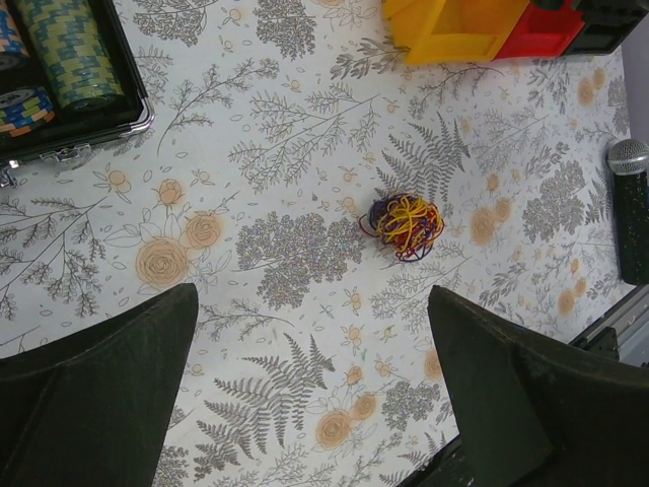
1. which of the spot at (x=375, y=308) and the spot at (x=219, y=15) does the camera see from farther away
The spot at (x=375, y=308), by depth.
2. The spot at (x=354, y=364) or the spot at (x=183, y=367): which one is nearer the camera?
It looks like the spot at (x=183, y=367) is nearer.
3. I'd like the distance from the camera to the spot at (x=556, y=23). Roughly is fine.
Maybe 46 cm.
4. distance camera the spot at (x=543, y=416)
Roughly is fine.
Around 8 cm.
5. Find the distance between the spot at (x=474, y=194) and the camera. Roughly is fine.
47 cm, roughly.
